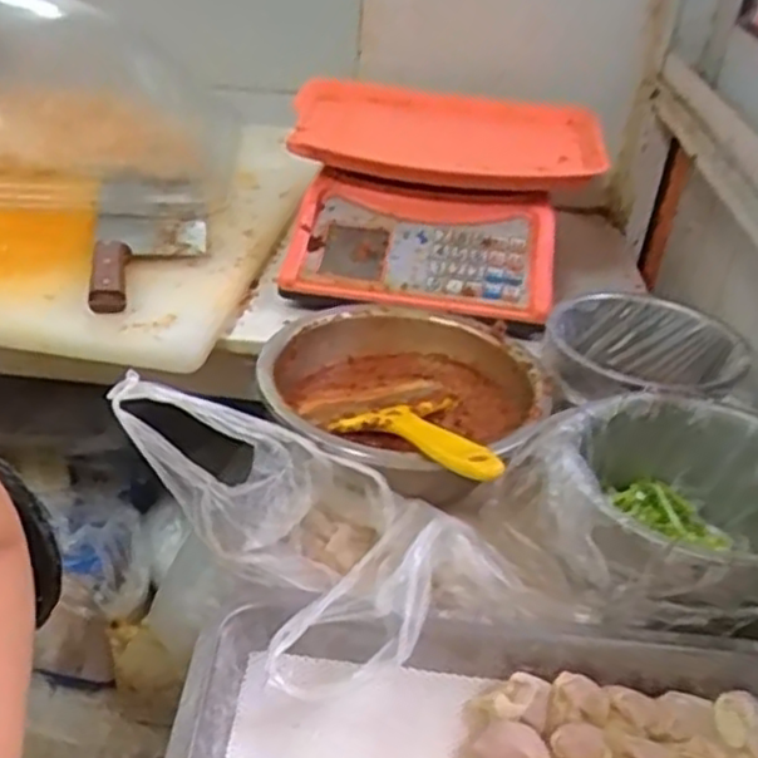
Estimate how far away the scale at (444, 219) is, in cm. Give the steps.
Edge pixels: (289, 133), (608, 170)
True size ≈ 30.4 cm
Apparent size = √((608 - 289)² + (170 - 133)²) = 321 px
Focal length ≈ 880 px
Depth = focal length · true size / apparent size = 880 · 30.4 / 321 = 83.3 cm
